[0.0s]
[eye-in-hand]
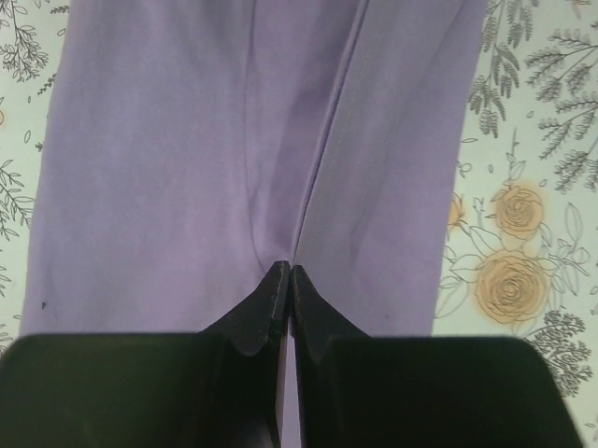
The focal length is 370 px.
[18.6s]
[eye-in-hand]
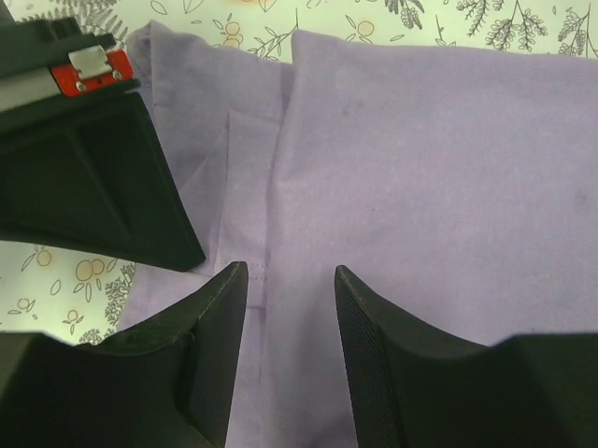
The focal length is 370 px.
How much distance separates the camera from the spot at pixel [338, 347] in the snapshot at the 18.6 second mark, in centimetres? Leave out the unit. 16.1
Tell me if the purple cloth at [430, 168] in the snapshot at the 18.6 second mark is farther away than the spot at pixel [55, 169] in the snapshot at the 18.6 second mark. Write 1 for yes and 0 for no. 1
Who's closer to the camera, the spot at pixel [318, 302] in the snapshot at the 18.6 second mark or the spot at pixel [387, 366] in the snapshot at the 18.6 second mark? spot at pixel [387, 366] in the snapshot at the 18.6 second mark
